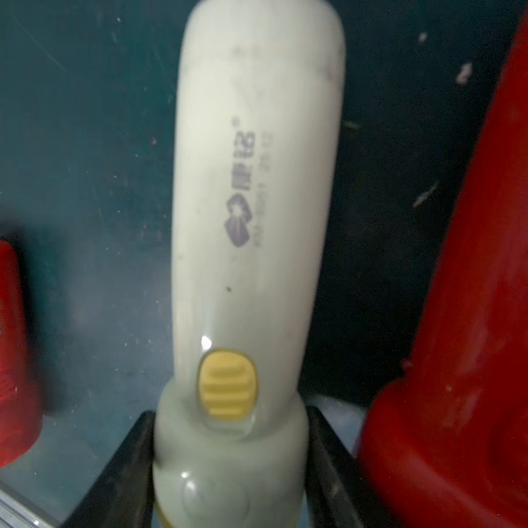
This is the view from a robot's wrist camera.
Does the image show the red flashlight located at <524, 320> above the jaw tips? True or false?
True.
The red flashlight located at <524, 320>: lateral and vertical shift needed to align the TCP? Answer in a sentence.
Translate 49 millimetres right and 57 millimetres up.
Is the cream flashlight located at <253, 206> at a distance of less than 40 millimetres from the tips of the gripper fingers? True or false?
false
